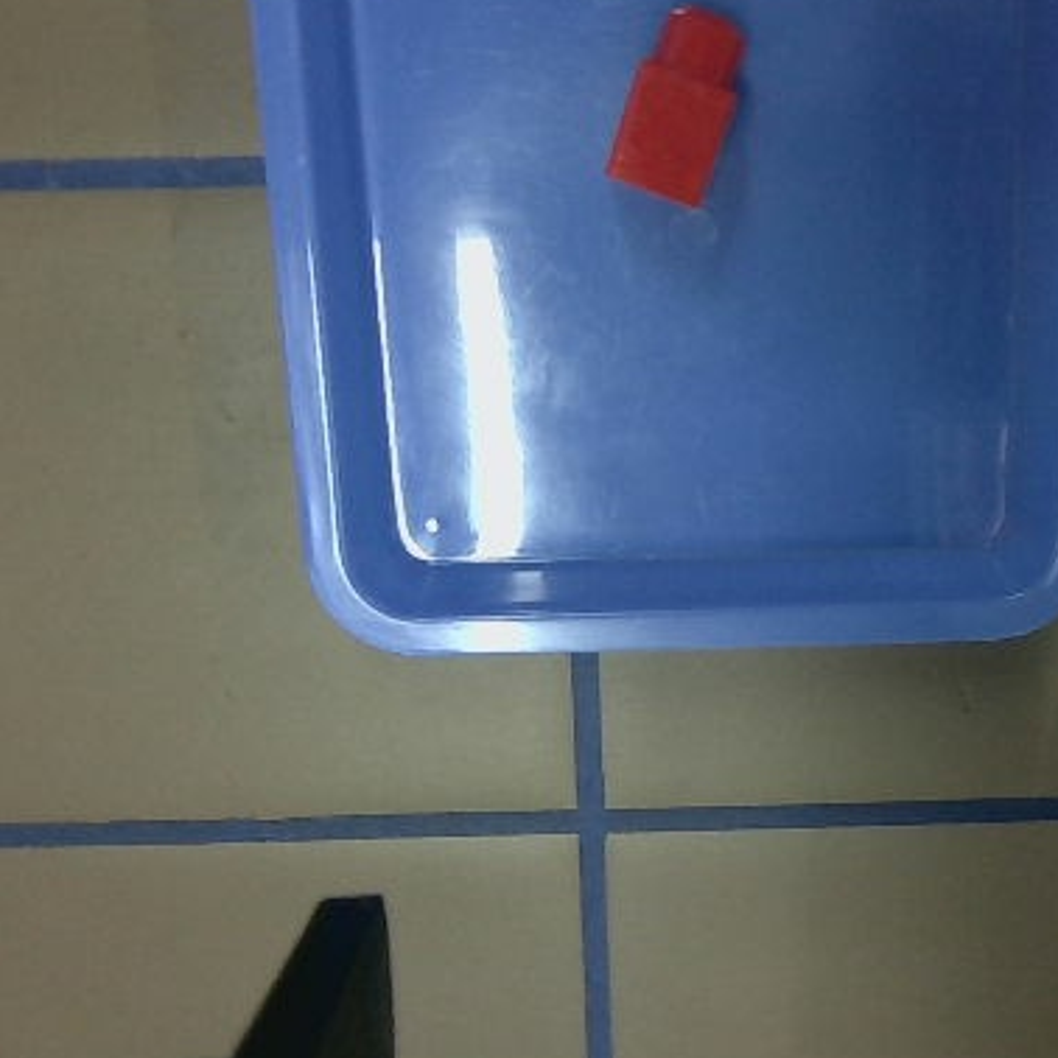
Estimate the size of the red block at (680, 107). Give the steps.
Physical size ≈ 5.8 cm
Edges: (652, 191), (712, 13)
Apparent size = sqrt((712 - 652)^2 + (191 - 13)^2) = 188 px
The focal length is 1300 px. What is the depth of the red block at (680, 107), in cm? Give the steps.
Depth = focal length * physical size / apparent size = 1300 * 5.8 / 188 = 40.1 cm
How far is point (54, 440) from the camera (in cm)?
44.6
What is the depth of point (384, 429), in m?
0.44
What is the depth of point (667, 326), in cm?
44.1
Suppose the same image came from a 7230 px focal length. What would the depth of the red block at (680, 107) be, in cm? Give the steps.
Depth = focal length * physical size / apparent size = 7230 * 5.8 / 188 = 223.1 cm
